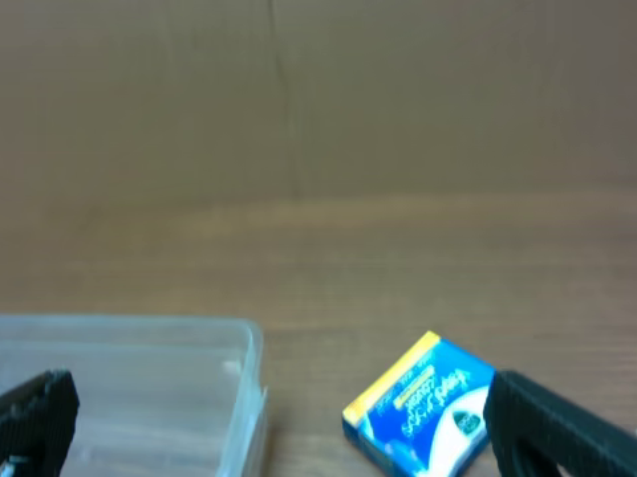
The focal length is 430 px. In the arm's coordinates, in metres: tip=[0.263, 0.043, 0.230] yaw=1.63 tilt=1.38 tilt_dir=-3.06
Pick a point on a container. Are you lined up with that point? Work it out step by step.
Container: pixel (165, 370)
Spot straight below the gripper: below the picture
Offset right in the picture ≈ -0.129 m
Offset up in the picture ≈ 0.178 m
Picture right, in the arm's axes = (cos(yaw), sin(yaw)) = (cos(1.63), sin(1.63)) = (-0.059, 0.998)
Picture up, in the arm's axes = (-sin(yaw), cos(yaw)) = (-0.998, -0.059)
Move = offset right · picture right + offset up · picture up = -0.129 · (-0.059, 0.998) + 0.178 · (-0.998, -0.059) = (-0.170, -0.139) m
New position = tip + move = (0.263, 0.043) + (-0.170, -0.139) = (0.093, -0.096) m
Distance to move = √((-0.170)² + (-0.139)²) = 0.220 m
Lined up (within 0.02 m)? 0.220 ≥ 0.02, so no
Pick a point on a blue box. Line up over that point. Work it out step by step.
Blue box: pixel (413, 419)
Spot straight below the gripper: below the picture
Offset right in the picture ≈ 0.068 m
Offset up in the picture ≈ 0.118 m
Picture right, in the arm's axes = (cos(yaw), sin(yaw)) = (cos(1.63), sin(1.63)) = (-0.059, 0.998)
Picture up, in the arm's axes = (-sin(yaw), cos(yaw)) = (-0.998, -0.059)
Move = offset right · picture right + offset up · picture up = 0.068 · (-0.059, 0.998) + 0.118 · (-0.998, -0.059) = (-0.122, 0.061) m
New position = tip + move = (0.263, 0.043) + (-0.122, 0.061) = (0.141, 0.104) m
Distance to move = √((-0.122)² + 0.061²) = 0.136 m
Lined up before moving (within 0.02 m)? 0.136 ≥ 0.02, so no
